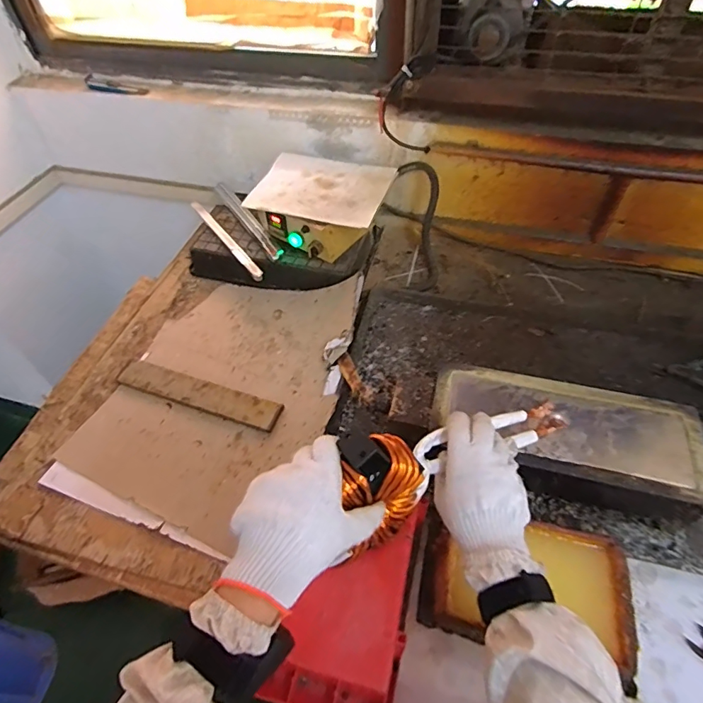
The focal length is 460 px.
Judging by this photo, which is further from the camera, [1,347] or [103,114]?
[1,347]

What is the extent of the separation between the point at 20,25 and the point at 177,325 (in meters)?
0.863

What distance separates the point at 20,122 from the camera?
44.29 inches

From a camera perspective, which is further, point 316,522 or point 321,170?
point 321,170

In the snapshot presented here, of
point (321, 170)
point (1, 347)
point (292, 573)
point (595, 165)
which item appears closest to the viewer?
point (292, 573)

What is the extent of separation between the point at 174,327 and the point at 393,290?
0.442 m

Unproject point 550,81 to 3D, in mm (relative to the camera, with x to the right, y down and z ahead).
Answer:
(338, -459, 763)

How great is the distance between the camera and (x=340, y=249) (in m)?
0.907

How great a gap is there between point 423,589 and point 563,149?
2.543 ft

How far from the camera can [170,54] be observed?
99.3 cm

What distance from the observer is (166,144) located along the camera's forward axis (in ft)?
3.712

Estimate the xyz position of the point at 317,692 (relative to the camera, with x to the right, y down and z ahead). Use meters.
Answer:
(-0.033, 0.329, 0.460)

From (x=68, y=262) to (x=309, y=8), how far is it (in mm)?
1184

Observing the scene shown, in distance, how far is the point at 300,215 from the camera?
0.852m

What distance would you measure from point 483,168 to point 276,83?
0.486m

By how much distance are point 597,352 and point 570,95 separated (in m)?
0.440

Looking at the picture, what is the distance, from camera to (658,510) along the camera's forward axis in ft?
1.914

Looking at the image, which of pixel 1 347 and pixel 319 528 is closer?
pixel 319 528

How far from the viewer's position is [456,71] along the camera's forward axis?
2.587 ft

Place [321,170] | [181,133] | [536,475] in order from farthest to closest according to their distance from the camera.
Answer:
[181,133]
[321,170]
[536,475]

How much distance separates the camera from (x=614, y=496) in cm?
59.3

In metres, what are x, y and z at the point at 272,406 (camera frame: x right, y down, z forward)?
(-0.132, 0.090, 0.769)

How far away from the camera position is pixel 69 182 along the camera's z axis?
1.292m
